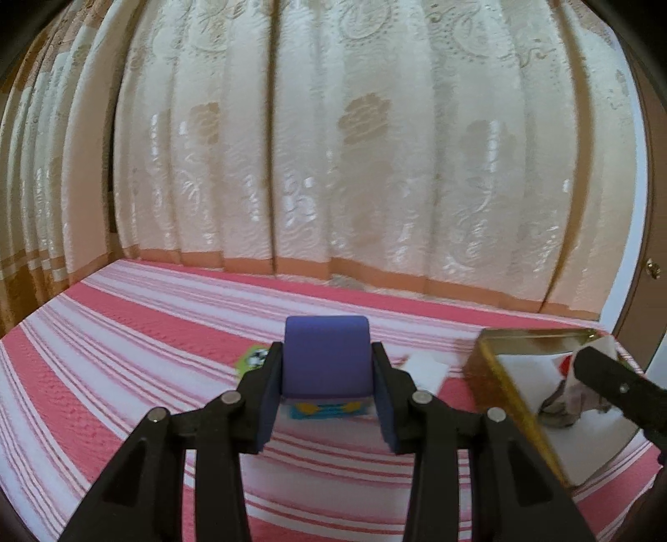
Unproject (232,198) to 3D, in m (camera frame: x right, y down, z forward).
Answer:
(-0.145, -0.134, 0.359)

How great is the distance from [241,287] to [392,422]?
34.8 cm

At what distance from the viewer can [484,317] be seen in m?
0.355

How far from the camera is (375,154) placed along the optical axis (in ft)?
1.054

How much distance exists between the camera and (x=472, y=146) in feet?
0.939

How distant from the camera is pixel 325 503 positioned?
118 millimetres

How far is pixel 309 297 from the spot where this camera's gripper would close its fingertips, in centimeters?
24.3

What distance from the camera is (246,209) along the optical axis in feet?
1.201

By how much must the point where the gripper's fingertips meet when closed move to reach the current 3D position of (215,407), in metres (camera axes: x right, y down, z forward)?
(-0.036, 0.005, -0.060)

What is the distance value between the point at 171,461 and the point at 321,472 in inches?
4.92

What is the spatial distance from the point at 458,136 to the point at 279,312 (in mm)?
361

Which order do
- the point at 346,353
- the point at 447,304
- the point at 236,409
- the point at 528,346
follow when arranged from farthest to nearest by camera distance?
the point at 447,304 → the point at 528,346 → the point at 346,353 → the point at 236,409

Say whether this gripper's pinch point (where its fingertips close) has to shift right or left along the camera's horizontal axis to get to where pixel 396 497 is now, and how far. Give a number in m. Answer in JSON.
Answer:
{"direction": "right", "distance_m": 0.047}

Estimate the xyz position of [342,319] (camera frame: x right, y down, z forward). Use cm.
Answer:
(0.7, 1.6, 11.5)

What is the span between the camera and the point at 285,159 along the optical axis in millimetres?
315

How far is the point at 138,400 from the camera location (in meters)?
0.163

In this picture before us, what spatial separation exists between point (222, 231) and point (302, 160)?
0.178m

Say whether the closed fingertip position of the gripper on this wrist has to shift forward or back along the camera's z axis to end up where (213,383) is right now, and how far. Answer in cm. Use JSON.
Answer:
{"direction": "forward", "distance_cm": 7.3}

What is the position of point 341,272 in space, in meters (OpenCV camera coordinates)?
(0.025, -0.021, 0.426)

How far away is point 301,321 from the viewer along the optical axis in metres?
0.115

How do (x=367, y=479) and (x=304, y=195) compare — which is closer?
(x=367, y=479)

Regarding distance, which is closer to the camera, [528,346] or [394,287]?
[528,346]

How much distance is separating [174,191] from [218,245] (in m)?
0.130

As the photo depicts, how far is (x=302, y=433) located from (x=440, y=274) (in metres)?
0.323

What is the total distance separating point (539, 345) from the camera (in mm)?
246

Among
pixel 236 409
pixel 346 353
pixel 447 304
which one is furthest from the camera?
pixel 447 304
